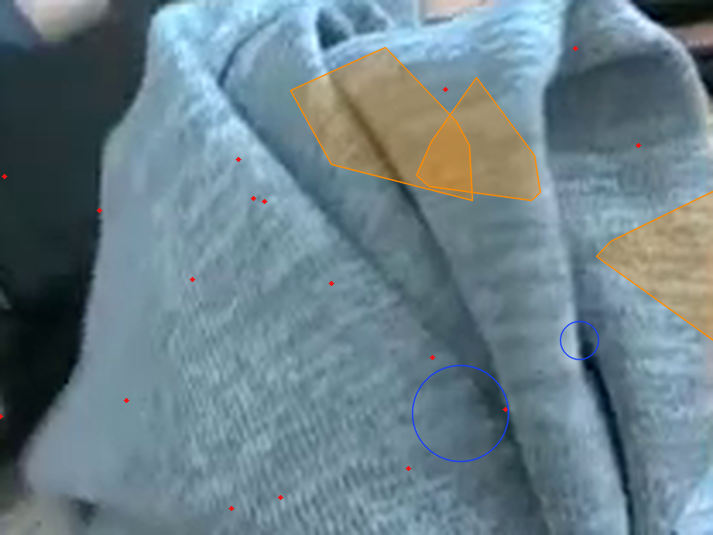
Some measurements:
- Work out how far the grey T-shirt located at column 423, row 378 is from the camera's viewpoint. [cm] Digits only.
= 8.3
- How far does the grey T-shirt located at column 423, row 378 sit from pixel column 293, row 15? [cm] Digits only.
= 3.4
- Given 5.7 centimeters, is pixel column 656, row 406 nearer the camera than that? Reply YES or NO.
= NO
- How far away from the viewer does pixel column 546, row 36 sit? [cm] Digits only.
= 8.7
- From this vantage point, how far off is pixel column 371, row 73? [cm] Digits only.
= 9.0
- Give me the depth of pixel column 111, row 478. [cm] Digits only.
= 9.8
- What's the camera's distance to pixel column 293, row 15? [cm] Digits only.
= 9.7
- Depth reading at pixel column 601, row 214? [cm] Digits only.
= 8.7
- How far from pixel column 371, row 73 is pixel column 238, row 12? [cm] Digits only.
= 1.8
